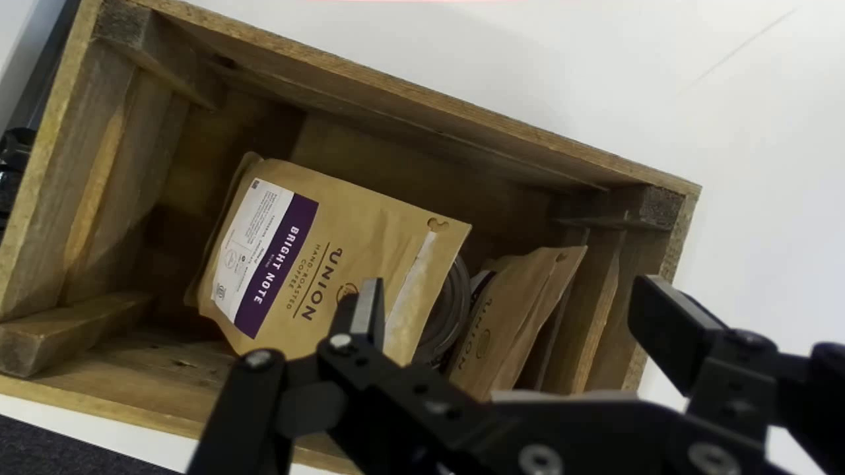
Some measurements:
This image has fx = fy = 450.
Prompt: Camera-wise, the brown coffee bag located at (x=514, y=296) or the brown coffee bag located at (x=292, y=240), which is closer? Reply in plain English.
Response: That would be the brown coffee bag located at (x=514, y=296).

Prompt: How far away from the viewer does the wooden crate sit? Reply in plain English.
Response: I'd estimate 12.1 in.

